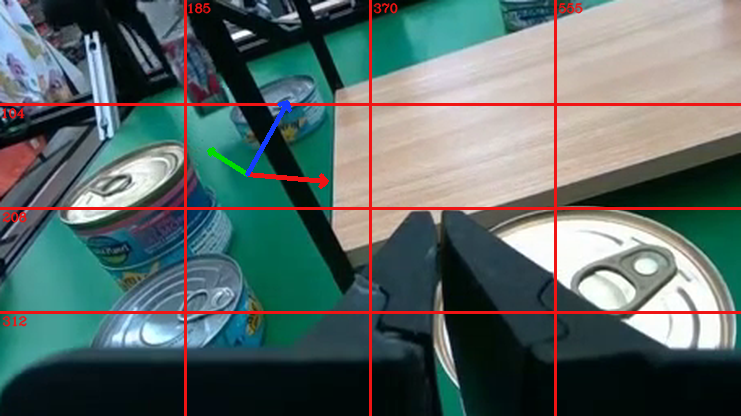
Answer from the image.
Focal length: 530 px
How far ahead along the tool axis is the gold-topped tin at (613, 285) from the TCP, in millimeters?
38 mm

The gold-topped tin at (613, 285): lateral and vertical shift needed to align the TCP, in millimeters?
right 59 mm; down 39 mm

